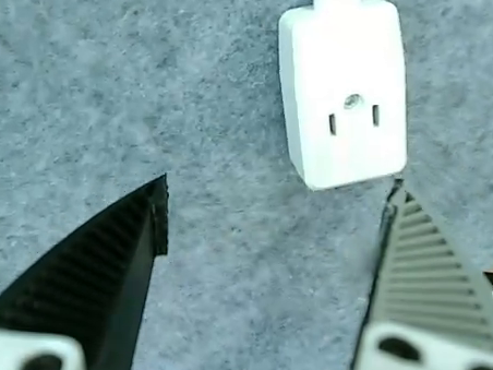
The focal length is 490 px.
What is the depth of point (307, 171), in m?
0.14
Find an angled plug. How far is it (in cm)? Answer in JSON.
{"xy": [341, 48], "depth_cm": 12.6}
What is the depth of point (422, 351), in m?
0.07
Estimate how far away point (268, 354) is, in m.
0.21
